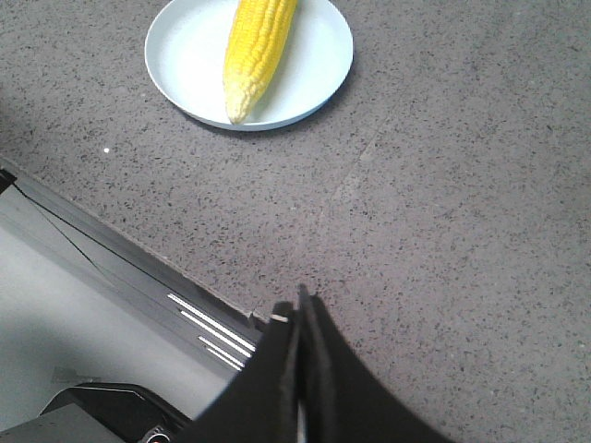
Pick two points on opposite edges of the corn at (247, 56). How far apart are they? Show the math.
Actual size ≈ 4.3 cm
Endpoints: (226, 51), (277, 65)
Apparent size = sqrt((277 - 226)^2 + (65 - 51)^2) = 53 px
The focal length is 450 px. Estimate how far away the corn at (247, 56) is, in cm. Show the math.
Depth = focal length * actual size / apparent size = 450 * 4.3 / 53 = 36.5 cm
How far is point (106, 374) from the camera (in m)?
1.091
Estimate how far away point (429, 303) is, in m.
0.319
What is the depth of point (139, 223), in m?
0.342
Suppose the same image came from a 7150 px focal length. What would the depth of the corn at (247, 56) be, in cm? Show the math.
Depth = focal length * actual size / apparent size = 7150 * 4.3 / 53 = 580.1 cm
